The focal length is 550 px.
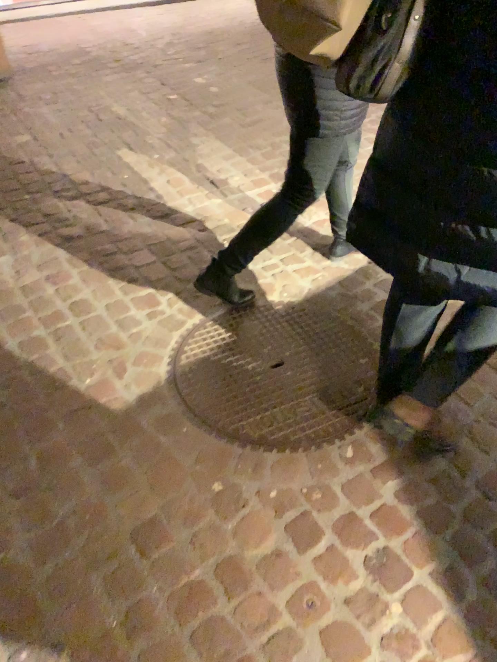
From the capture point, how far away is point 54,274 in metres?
2.22

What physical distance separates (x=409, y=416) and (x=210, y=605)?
673 millimetres

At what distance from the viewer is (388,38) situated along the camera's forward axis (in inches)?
35.2

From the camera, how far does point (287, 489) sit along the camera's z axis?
4.87 ft

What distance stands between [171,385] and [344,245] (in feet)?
3.15

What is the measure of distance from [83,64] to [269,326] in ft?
10.1

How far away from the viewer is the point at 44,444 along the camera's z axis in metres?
1.57

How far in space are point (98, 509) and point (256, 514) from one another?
1.33 ft

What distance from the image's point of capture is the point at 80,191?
2.73 metres

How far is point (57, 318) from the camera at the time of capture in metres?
2.00

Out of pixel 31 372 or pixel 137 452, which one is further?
pixel 31 372

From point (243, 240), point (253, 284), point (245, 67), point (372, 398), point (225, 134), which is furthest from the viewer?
point (245, 67)

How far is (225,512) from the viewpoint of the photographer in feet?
4.68

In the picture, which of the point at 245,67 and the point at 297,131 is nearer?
the point at 297,131

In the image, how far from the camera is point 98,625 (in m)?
1.20

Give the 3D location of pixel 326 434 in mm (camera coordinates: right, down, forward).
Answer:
(234, 328, 1640)

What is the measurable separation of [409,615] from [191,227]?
1830 millimetres

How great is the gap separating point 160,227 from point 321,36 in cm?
175

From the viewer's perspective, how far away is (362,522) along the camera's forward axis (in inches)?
55.4

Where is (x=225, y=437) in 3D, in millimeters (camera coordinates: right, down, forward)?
(-65, 332, 1621)

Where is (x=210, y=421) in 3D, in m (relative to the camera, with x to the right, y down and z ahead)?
(-0.11, 0.29, 1.67)

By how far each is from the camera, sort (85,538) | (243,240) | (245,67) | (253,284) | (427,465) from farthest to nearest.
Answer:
(245,67), (253,284), (243,240), (427,465), (85,538)

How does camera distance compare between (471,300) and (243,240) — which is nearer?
(471,300)
